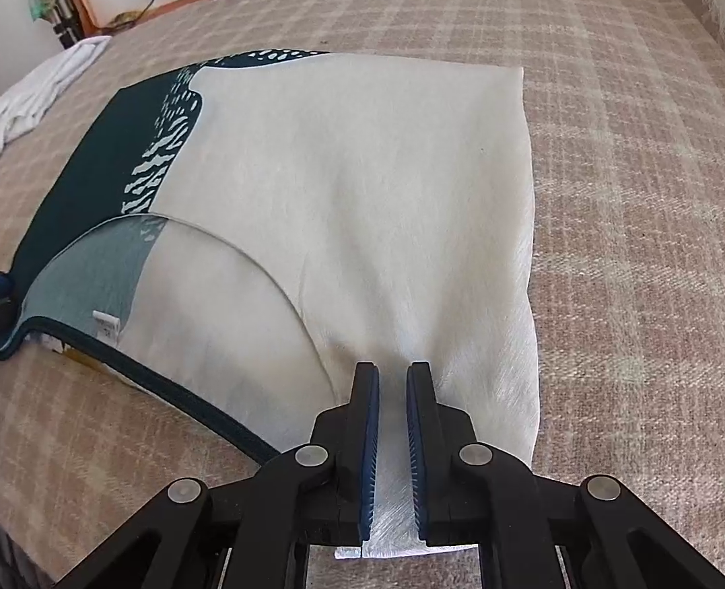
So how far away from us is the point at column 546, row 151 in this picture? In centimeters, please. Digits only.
17

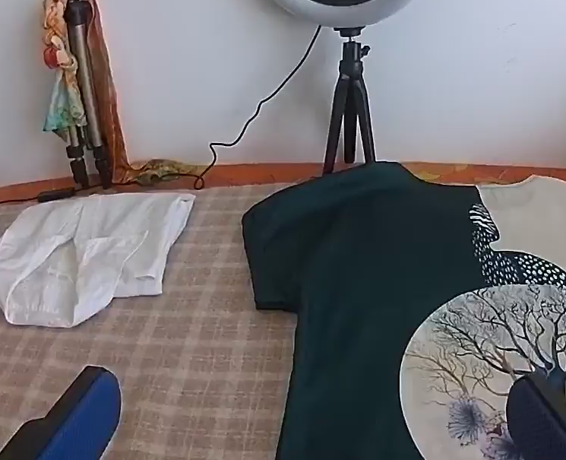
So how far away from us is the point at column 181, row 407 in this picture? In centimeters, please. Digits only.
36

